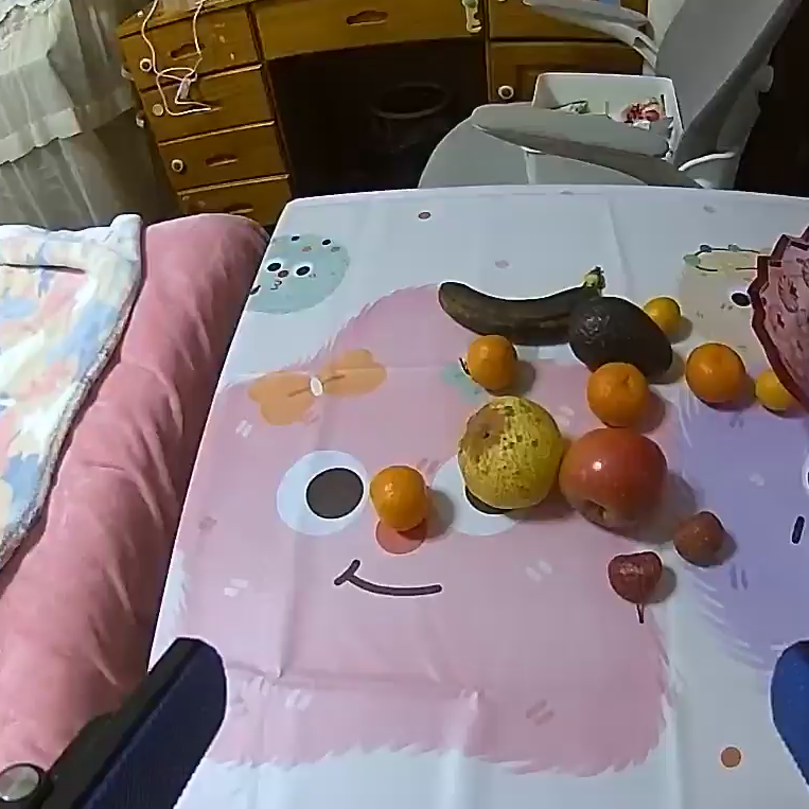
Q1. If you covered the right half of this photo with your hand, would most of the red apple still be visible?
A1. no

Q2. Compared with the spot now at the image centre, does the red apple slip out of the picture later or earlier when the camera turns right?
A2. later

